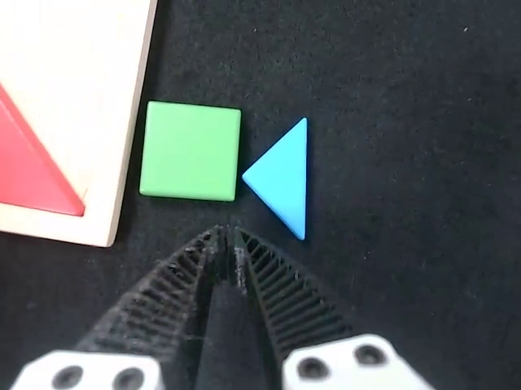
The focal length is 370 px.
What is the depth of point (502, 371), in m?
0.157
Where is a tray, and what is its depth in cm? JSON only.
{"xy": [90, 122], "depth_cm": 15.1}
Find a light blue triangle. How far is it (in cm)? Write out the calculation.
Pixel: (284, 178)
Opposite edges: (242, 178), (306, 179)
Span in pixels = √((306 - 242)² + (179 - 178)²) = 64 px
Actual span ≈ 2.6 cm
Depth = focal length · actual span / span in pixels = 370 · 2.6 / 64 = 15.0 cm
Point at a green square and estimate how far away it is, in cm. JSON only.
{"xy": [191, 149], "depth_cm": 14.5}
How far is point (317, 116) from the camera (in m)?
0.160
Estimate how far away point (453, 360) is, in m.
0.156
